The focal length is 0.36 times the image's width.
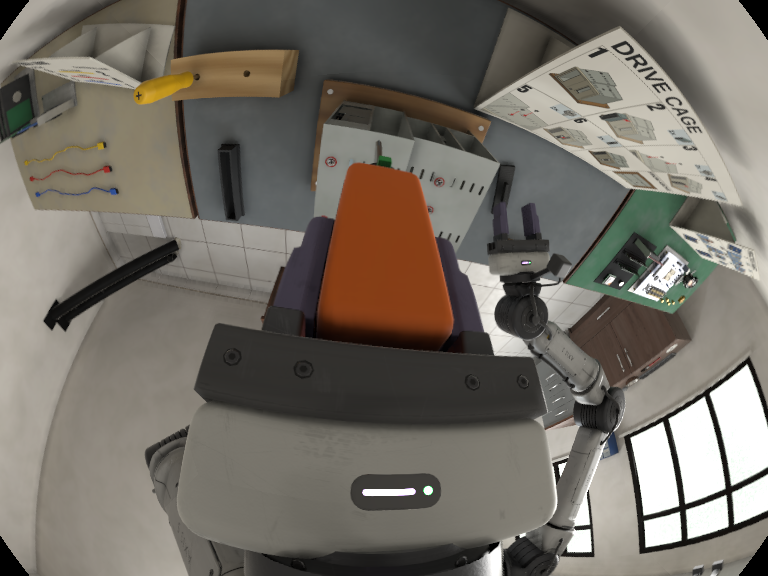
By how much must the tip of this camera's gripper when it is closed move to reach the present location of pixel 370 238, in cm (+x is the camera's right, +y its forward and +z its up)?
(-0.1, -3.5, 0.3)

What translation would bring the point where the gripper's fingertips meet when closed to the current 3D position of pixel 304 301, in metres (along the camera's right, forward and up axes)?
(-0.020, -0.050, -0.018)

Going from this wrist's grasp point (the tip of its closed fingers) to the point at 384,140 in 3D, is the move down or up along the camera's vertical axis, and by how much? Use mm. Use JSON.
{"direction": "up", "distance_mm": 137}

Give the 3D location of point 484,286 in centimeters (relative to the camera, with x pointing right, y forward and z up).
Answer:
(73.8, 193.1, 1.1)

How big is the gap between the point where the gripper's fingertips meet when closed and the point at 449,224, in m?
0.249

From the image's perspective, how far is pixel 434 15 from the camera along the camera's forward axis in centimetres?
25.3

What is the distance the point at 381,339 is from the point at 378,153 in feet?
0.572

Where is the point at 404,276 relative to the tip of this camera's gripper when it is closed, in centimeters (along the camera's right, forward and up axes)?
(1.0, -4.4, -1.1)

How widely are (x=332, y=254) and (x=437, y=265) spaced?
1.43 inches

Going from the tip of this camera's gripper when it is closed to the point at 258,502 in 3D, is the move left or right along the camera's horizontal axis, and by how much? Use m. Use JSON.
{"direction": "left", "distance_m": 0.020}

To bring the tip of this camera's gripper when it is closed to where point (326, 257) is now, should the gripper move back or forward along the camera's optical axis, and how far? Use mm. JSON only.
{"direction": "back", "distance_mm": 32}

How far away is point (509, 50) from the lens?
28.0cm

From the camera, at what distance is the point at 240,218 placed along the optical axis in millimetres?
526

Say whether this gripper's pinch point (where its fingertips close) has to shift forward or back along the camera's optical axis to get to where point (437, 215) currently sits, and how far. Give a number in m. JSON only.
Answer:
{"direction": "forward", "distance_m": 0.211}

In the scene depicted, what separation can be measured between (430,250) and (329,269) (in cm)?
3.8

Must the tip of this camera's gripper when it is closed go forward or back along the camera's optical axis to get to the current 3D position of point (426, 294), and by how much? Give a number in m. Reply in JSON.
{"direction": "back", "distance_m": 0.047}

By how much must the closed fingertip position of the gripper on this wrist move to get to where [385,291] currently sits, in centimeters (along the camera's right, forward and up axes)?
(0.4, -5.0, -1.5)

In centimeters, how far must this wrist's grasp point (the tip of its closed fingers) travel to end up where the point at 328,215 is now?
21.8

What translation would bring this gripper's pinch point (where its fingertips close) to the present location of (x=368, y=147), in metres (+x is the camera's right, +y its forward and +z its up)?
(-0.012, 0.131, 0.132)

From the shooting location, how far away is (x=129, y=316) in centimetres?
149.7
